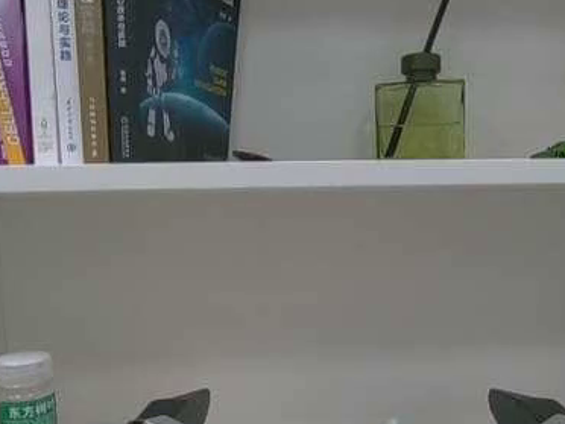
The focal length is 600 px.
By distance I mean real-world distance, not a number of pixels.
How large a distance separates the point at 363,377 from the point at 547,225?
10.80 inches

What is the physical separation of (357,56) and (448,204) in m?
0.19

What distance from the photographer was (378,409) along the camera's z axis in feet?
2.20

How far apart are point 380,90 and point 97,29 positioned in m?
0.28

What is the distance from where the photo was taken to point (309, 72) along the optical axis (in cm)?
65.9

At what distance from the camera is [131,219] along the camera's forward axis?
659 millimetres

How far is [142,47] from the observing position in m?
0.48

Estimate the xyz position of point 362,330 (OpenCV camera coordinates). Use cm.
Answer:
(9.1, 13.5, 66.8)

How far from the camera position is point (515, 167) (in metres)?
0.42

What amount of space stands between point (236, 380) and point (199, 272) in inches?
5.06

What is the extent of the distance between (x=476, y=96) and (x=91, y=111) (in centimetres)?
41.6

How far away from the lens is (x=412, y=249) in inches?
26.27

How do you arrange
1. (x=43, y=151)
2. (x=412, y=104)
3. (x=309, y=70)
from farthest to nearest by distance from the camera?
(x=309, y=70) > (x=412, y=104) > (x=43, y=151)

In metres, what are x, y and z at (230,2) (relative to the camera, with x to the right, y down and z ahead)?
(-0.051, -0.207, 0.619)

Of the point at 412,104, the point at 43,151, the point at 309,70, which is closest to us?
the point at 43,151

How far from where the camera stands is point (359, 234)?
2.183 ft

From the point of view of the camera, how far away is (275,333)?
0.67 m

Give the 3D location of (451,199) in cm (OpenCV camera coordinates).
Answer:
(19.1, -1.3, 66.8)

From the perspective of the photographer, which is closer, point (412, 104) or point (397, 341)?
point (412, 104)

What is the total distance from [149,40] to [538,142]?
0.44 m

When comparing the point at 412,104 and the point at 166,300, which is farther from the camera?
the point at 166,300

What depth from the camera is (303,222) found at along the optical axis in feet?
2.18

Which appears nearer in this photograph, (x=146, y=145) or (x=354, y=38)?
(x=146, y=145)
